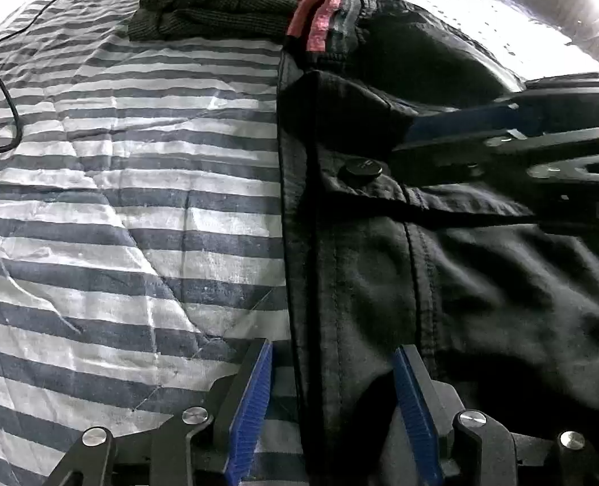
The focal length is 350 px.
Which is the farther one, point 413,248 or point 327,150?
point 327,150

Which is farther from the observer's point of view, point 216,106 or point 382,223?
point 216,106

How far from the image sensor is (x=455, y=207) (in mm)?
161

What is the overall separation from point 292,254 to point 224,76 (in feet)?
0.461

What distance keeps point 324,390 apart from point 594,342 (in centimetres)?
13.5

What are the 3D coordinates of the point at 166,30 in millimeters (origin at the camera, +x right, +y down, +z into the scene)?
(-109, -168, 226)

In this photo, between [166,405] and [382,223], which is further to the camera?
[382,223]

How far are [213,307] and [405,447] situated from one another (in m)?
0.087

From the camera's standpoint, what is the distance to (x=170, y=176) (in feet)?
0.521

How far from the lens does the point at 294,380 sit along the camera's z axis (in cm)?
11.8

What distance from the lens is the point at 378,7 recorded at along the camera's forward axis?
22.9 cm

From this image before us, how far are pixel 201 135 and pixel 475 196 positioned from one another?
0.149m

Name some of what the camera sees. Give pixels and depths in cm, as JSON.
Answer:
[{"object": "jacket", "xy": [475, 280], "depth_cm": 14.2}]

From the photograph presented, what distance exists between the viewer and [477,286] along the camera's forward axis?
0.141 m

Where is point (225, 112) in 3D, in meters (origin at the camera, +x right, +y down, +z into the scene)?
(-0.043, -0.075, 0.189)

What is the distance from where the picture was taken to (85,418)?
9.7 centimetres

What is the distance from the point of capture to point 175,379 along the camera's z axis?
0.367ft

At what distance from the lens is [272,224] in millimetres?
153
